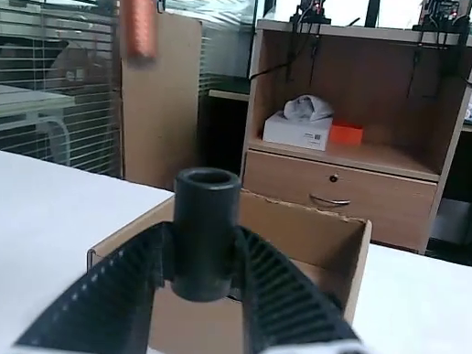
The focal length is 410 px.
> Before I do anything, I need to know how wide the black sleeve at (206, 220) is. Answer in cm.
roughly 1.8 centimeters
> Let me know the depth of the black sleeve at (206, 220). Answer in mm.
Depth: 117 millimeters.
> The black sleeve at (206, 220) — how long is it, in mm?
It's about 41 millimeters long.
